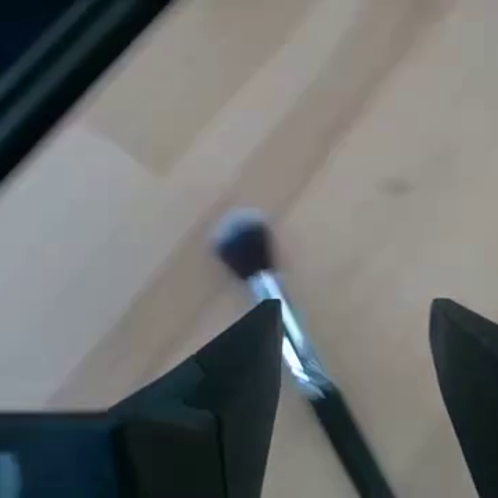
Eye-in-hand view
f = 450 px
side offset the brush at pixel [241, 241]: 0.04 metres left.
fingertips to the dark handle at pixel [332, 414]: 0.00 metres left, then 0.06 metres down, then 0.04 metres forward.
